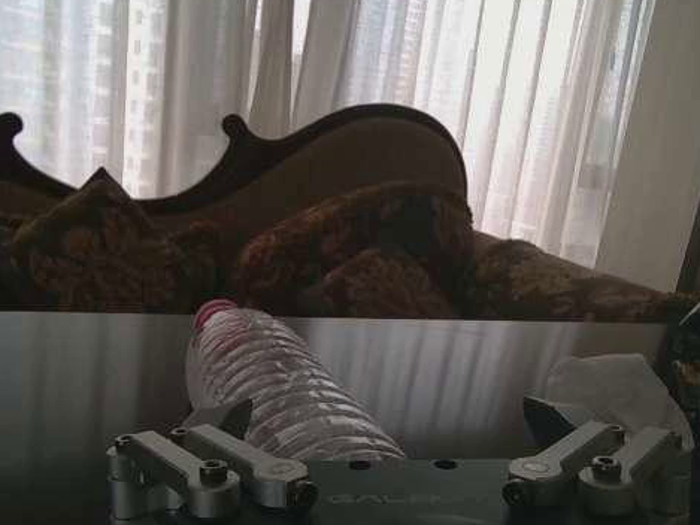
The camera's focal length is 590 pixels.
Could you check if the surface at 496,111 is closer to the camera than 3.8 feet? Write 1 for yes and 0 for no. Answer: 0
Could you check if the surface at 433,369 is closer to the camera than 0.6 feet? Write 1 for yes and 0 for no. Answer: 0
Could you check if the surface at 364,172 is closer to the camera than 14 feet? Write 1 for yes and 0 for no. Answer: 1
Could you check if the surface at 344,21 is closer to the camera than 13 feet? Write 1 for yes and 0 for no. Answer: 1
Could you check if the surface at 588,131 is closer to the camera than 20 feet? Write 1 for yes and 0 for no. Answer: 1
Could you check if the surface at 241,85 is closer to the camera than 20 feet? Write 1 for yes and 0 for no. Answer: 1
